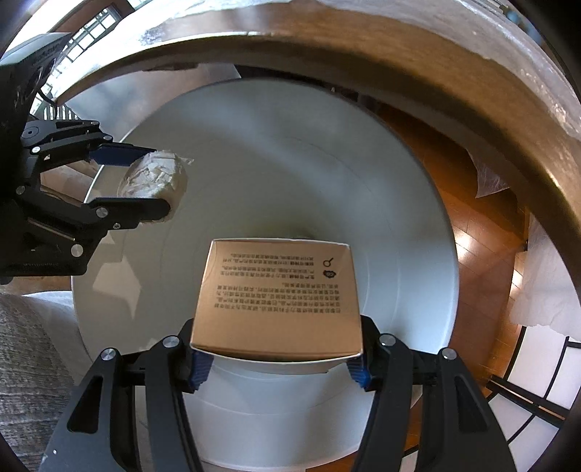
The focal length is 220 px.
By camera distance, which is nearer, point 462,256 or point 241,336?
point 241,336

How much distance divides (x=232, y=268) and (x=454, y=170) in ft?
3.750

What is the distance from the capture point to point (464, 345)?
67.2 cm

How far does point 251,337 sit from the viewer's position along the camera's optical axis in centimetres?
7.3

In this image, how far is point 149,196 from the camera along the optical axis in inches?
4.11

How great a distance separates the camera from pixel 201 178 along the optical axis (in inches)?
6.91

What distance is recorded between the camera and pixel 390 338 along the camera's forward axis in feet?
0.250

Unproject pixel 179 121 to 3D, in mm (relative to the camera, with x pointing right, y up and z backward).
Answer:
(-81, 98, -144)

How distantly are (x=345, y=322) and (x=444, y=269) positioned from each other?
67 millimetres

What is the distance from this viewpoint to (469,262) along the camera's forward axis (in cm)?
74.9

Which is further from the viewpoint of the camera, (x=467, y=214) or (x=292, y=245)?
(x=467, y=214)

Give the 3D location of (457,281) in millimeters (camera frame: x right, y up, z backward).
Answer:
(90, -18, -89)

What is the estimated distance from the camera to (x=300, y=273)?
0.282 feet

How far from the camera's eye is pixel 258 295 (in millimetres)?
81

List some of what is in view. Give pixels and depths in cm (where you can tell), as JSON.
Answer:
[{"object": "grey rug", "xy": [25, 344]}, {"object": "tan cardboard box", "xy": [279, 294], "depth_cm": 8.1}, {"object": "wad", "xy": [154, 181], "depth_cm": 10.7}, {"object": "bin", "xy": [290, 145]}]

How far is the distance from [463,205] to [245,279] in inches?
43.77

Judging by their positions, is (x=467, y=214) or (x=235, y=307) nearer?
(x=235, y=307)
